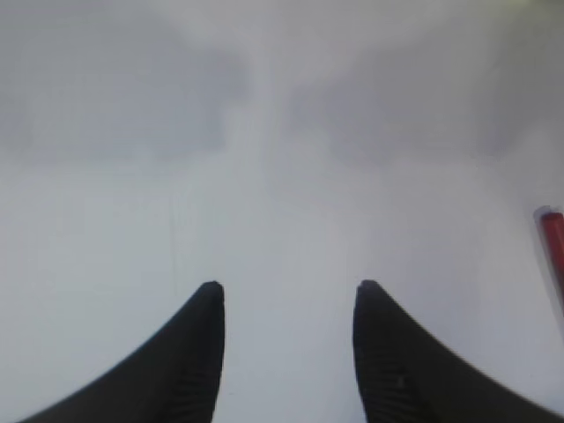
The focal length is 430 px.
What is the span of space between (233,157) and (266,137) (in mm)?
20

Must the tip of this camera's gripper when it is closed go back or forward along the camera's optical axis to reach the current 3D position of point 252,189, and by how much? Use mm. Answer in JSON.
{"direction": "forward", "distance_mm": 104}

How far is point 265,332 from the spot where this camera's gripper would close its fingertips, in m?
0.128

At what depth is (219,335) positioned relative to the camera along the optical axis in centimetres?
10.9

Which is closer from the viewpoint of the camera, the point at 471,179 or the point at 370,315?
the point at 370,315

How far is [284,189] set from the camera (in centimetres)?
22.7

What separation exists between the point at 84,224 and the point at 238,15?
0.412ft

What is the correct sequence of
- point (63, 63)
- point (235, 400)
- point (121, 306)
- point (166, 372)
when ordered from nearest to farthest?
point (166, 372) → point (63, 63) → point (121, 306) → point (235, 400)

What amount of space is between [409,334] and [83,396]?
0.200ft

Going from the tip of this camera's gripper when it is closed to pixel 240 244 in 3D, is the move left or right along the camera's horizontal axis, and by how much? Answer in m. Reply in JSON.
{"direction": "left", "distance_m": 0.024}

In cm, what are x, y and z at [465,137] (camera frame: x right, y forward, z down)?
(10.1, 24.0, -3.3)

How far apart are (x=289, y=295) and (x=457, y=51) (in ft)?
0.520

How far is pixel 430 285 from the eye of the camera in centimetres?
25.3

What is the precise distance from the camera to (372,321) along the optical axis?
0.099m

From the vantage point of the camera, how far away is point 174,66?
0.207m

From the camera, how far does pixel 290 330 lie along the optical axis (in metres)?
0.243

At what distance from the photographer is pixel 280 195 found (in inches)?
8.95

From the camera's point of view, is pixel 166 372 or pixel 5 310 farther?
pixel 5 310

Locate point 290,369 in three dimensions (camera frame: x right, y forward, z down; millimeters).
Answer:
(5, 247, 98)

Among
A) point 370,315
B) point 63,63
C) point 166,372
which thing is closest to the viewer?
point 166,372

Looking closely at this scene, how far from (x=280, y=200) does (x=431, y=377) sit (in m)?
0.159

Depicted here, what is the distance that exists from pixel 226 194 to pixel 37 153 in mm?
89

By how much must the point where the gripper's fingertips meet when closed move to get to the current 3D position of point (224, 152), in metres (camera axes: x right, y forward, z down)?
(-0.031, 0.098, -0.055)

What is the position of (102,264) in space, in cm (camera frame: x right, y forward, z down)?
(-9.0, 21.8, 3.4)

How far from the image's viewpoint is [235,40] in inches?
8.26

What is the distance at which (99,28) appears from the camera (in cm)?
19.9
